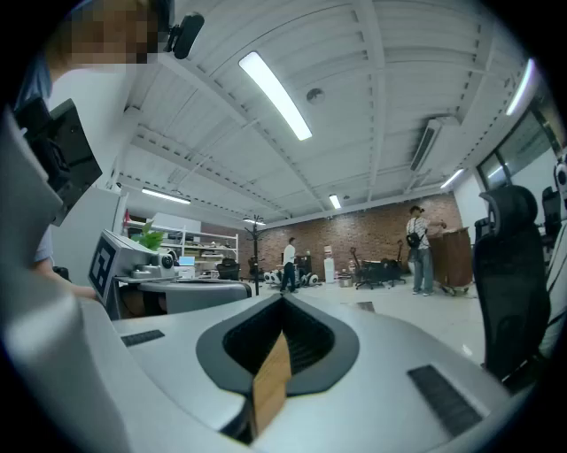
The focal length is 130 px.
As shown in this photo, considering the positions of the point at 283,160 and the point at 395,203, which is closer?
the point at 283,160

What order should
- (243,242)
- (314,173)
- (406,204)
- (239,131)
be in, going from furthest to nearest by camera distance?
(243,242) > (406,204) > (314,173) > (239,131)

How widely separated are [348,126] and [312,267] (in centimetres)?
425.7

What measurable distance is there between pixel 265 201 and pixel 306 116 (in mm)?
2717

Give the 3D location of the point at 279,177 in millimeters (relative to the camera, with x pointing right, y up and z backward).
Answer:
(-64, 1100, -2945)

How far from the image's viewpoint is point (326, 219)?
15.589 feet

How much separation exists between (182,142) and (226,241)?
3.28 meters

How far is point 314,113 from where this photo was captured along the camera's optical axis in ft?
4.85

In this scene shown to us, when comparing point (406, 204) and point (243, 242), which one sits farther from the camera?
point (243, 242)

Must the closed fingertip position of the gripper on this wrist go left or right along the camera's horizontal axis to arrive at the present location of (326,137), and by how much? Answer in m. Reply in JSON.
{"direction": "right", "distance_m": 0.730}

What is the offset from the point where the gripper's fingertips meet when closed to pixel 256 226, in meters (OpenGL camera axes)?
(-0.389, 0.030, -1.915)

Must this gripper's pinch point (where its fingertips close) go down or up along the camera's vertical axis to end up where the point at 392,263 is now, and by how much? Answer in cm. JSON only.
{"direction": "down", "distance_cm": 90.1}

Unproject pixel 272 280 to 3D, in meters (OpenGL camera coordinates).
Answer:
(-0.308, -1.709, -3.989)

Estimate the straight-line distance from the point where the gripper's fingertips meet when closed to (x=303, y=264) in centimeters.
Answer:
466.0

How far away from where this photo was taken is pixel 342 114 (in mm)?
1466

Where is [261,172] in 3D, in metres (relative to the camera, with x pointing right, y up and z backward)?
(-0.435, 1.135, -2.701)

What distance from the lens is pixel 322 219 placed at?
189.72 inches

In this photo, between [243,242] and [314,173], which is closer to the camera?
[314,173]

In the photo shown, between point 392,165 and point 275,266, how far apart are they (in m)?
5.17

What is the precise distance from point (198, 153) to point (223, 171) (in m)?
0.65

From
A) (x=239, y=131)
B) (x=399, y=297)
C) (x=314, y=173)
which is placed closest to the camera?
(x=239, y=131)

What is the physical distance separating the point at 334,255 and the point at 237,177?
12.507ft

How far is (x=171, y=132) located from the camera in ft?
4.57

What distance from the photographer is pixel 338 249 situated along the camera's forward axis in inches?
170.58

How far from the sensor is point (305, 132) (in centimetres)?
139.8

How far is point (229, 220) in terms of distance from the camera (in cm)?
464.8

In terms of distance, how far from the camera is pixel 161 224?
11.586 feet
